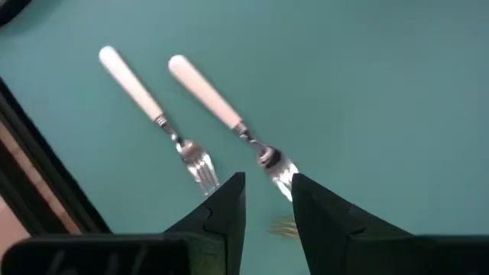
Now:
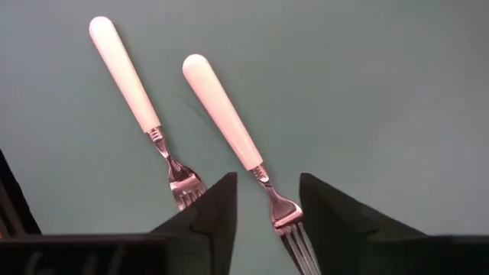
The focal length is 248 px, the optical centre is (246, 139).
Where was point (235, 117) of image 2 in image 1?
[214, 92]
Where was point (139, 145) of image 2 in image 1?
[151, 131]
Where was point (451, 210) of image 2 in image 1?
[395, 124]
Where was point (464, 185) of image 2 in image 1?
[400, 102]
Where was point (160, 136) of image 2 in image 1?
[164, 120]
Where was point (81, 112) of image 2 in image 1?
[105, 117]
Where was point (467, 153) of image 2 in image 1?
[394, 77]
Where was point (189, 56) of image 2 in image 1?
[172, 57]
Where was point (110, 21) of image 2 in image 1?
[113, 47]
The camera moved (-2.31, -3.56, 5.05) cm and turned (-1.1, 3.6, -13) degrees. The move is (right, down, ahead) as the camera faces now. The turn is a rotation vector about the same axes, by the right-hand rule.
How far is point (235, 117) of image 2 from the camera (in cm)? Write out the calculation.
Match in image 1: (214, 92)
Lens distortion: small
With the camera's turn undone = (214, 92) rotated by (1.1, -3.6, 13) degrees = (210, 79)
Disparity in y = 79 - 117 = -38 px
Pixels from centre = 79 - 139 = -60 px
Depth = (focal length * move down - pixels from centre * move ahead) / disparity = (248 * (-3.56) - (-60) * 5.05) / (-38) = (-882.88 - (-303)) / (-38) = -579.88 / (-38) = 15.3 cm
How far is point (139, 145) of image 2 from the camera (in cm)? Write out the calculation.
Match in image 1: (151, 131)
Lens distortion: small
With the camera's turn undone = (151, 131) rotated by (1.1, -3.6, 13) degrees = (138, 102)
Disparity in y = 102 - 145 = -43 px
Pixels from centre = 102 - 139 = -37 px
Depth = (focal length * move down - pixels from centre * move ahead) / disparity = (248 * (-3.56) - (-37) * 5.05) / (-43) = (-882.88 - (-186.85)) / (-43) = -696.03 / (-43) = 16.2 cm
